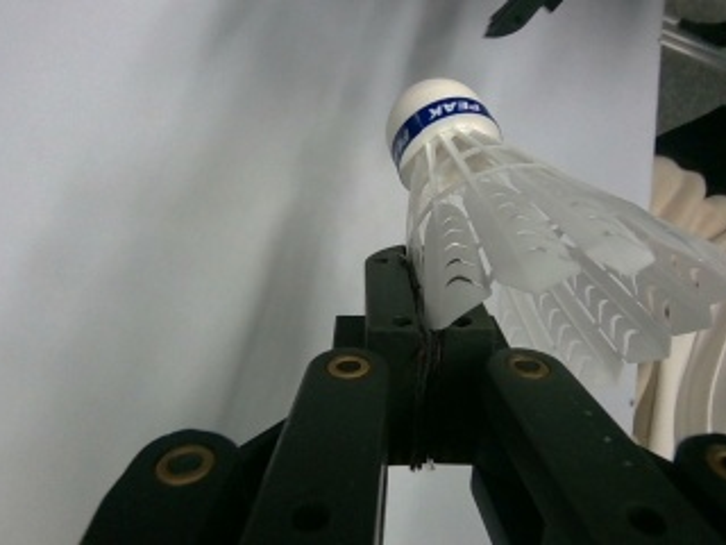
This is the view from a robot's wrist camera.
1. What's the length of the vector from the spot at (529, 248) to the spot at (171, 475)?
A) 3 centimeters
B) 6 centimeters
C) 13 centimeters
B
2. Tell me whether the spot at (529, 248) is closer to the camera than the spot at (98, 325).
A) No
B) Yes
B
3. what's the gap in depth from the spot at (411, 353) to the spot at (695, 26)
A) 55 centimeters
B) 116 centimeters
C) 80 centimeters
B
4. Checking: how far is the spot at (200, 407) from the shuttlecock at (516, 244)?
A) 9 centimeters
B) 14 centimeters
C) 6 centimeters
D) 4 centimeters
B
5. Tell me the distance from the viewpoint to the shuttlecock at (516, 244).
A) 14 centimeters
B) 36 centimeters
C) 22 centimeters
D) 9 centimeters
D
6. Ranking the spot at (171, 475) and the spot at (182, 282) by distance from the camera, which comes out farther?
A) the spot at (171, 475)
B) the spot at (182, 282)
B
7. What's the camera's distance to the spot at (200, 407)?
A) 28 centimeters
B) 18 centimeters
C) 43 centimeters
B
